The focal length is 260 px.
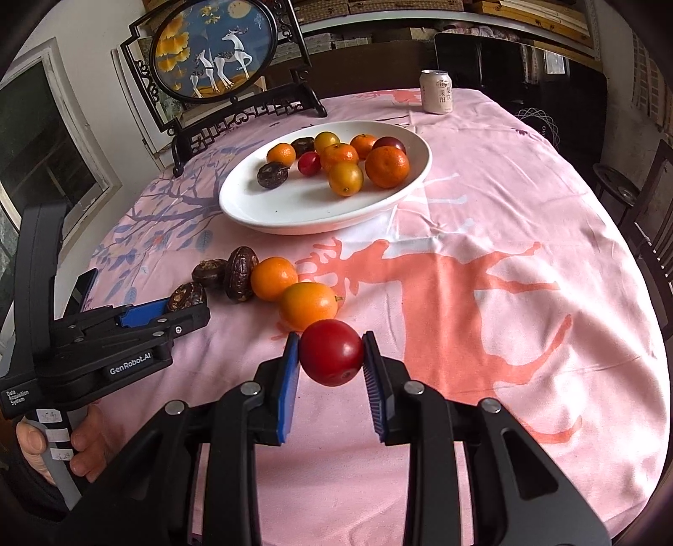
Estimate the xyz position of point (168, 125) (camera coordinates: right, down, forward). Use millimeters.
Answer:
(-412, -374, 473)

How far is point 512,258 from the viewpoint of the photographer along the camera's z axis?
169mm

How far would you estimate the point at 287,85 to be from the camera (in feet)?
1.624

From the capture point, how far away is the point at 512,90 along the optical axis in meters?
1.506

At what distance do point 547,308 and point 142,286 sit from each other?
42.1 centimetres

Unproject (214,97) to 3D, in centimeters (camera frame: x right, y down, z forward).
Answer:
(-28.3, -42.2, 46.2)

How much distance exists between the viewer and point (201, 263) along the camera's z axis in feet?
0.717

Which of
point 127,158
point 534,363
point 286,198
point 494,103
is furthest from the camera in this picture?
point 127,158

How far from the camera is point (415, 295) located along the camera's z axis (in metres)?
0.181

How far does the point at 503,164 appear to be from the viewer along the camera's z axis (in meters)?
0.258

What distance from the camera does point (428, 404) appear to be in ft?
0.211

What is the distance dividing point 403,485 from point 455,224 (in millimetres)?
210

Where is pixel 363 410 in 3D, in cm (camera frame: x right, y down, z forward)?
(1.8, 8.2, 14.1)

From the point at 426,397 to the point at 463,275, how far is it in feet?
0.445

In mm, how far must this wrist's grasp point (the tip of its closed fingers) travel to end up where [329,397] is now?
47

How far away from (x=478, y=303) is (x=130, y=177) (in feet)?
5.351

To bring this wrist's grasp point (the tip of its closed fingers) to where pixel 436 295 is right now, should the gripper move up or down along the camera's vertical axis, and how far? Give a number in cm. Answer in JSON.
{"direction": "up", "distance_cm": 2.1}

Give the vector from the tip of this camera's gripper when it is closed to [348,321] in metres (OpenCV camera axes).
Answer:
(0.009, -0.003, 0.051)

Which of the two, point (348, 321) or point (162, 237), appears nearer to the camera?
point (348, 321)

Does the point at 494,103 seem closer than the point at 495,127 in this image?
No

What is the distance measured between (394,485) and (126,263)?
1.469 feet

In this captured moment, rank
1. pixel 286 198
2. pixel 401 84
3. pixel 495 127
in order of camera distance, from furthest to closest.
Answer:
pixel 401 84, pixel 495 127, pixel 286 198

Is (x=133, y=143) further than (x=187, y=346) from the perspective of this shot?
Yes

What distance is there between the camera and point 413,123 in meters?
0.380

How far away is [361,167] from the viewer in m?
0.302

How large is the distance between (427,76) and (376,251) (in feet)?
1.359

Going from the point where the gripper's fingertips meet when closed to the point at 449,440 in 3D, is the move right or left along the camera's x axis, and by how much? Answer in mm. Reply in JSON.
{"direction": "right", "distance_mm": 28}
